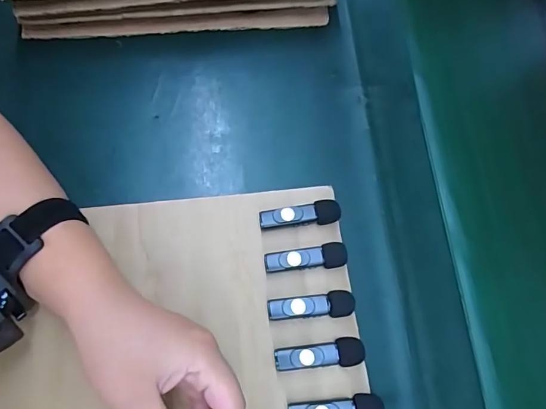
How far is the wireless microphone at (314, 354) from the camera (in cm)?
29.7
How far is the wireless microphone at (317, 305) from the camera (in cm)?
30.8
